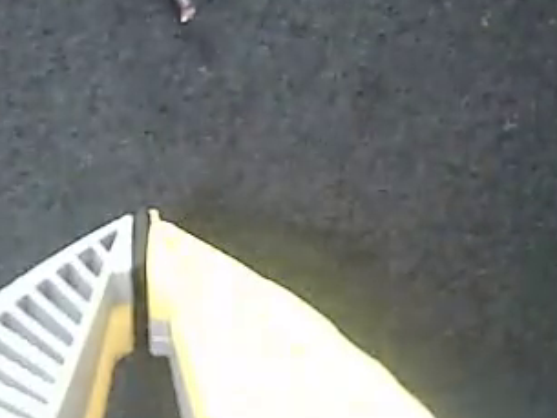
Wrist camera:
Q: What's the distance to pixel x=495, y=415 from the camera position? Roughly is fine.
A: About 6 inches.
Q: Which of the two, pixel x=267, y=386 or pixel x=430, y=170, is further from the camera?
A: Pixel x=430, y=170.
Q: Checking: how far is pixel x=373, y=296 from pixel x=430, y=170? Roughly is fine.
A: About 1 inch.
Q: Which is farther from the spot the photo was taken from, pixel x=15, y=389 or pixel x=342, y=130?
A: Pixel x=342, y=130.
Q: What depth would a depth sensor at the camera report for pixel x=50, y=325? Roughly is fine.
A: About 4 inches.
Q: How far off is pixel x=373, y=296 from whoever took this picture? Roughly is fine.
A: About 5 inches.
